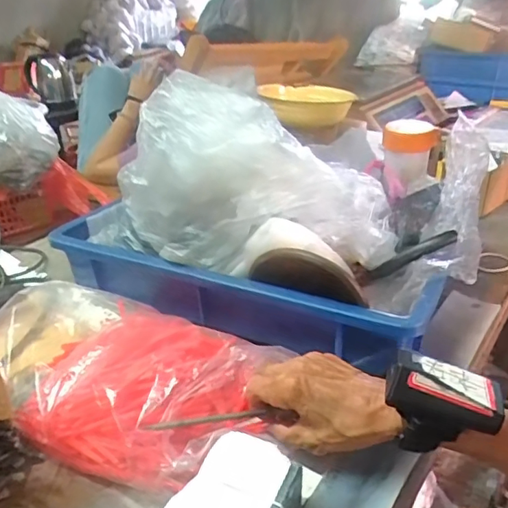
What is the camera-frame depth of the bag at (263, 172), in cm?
49.4
